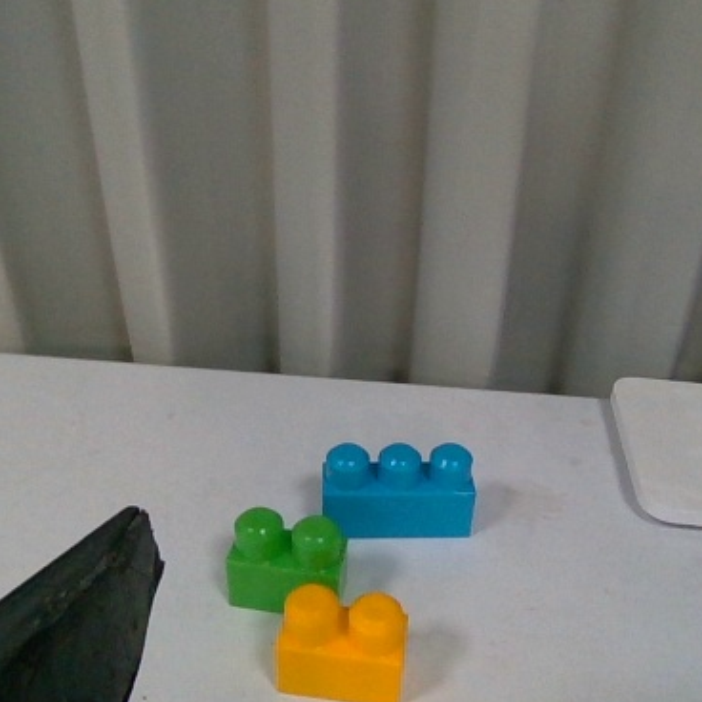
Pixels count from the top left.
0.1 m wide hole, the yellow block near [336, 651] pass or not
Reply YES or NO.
YES.

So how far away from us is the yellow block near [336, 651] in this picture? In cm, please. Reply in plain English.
The yellow block near [336, 651] appears at a camera distance of 37.4 cm.

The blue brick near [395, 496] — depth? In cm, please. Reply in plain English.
The depth of the blue brick near [395, 496] is 47.4 cm.

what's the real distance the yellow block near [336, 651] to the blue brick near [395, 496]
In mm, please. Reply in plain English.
Measured in 3D, the distance from the yellow block near [336, 651] to the blue brick near [395, 496] is 121 mm.

